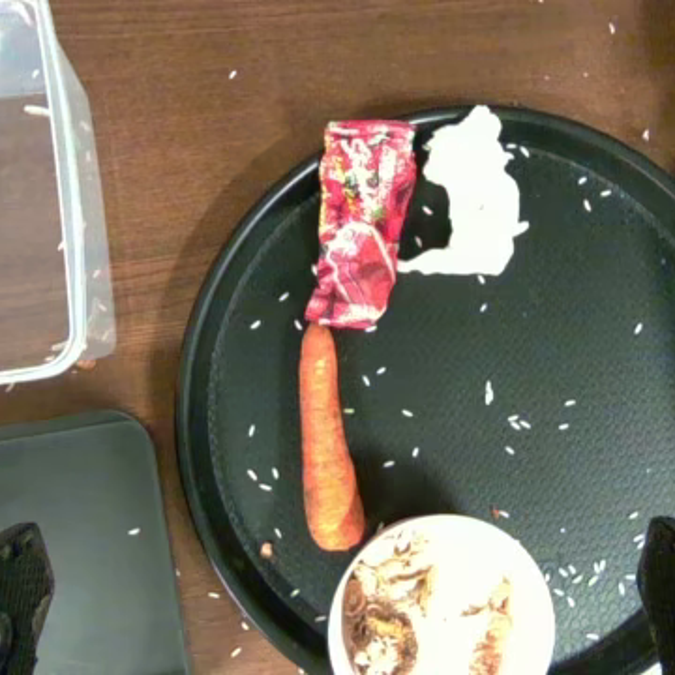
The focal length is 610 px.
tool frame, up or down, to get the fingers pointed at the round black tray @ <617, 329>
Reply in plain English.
In the end effector's frame, the vertical direction toward the round black tray @ <617, 329> is down.
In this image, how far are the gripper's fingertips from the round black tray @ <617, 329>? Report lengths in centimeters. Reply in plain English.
The gap from the gripper tips to the round black tray @ <617, 329> is around 33.7 centimeters.
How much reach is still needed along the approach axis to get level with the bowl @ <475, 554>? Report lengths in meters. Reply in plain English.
The remaining forward travel before the fingers are even with the bowl @ <475, 554> is 0.186 meters.
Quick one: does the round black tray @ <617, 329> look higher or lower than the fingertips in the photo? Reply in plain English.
In the photo, the round black tray @ <617, 329> appears higher than the fingertips.
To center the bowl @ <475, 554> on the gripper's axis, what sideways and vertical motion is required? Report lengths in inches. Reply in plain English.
The sideways and vertical offset from the gripper's axis to the bowl @ <475, 554> is 2.8 inches right and 7.5 inches down.
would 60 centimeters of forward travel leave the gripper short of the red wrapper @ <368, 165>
no
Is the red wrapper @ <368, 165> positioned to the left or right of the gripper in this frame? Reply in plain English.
To grasp the red wrapper @ <368, 165>, the jaws have to slide right.
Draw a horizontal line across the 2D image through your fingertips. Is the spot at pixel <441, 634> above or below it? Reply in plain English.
The spot at pixel <441, 634> appears below the fingertips in the 2D image.
